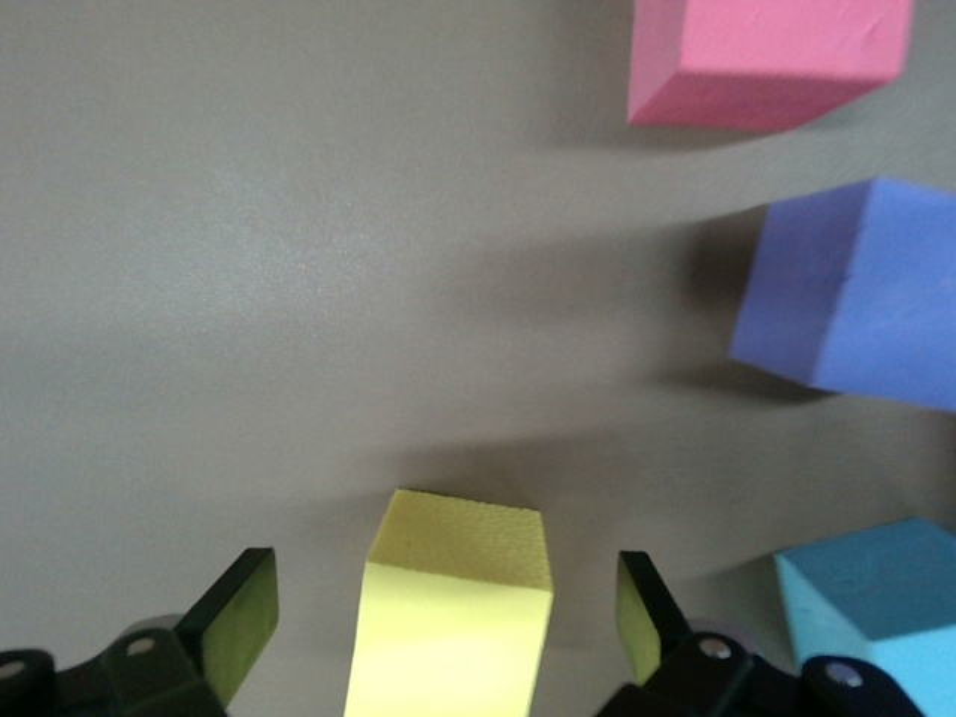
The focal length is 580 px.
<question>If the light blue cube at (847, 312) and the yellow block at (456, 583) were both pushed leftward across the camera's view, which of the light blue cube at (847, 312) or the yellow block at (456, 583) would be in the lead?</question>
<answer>the yellow block</answer>
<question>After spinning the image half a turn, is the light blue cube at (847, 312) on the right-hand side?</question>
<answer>no</answer>
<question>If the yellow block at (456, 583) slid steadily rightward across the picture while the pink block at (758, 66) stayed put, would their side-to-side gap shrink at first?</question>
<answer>yes</answer>
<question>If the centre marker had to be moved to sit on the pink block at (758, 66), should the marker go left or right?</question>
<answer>right</answer>
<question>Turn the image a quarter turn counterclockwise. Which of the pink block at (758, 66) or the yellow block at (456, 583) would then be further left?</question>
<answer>the pink block</answer>
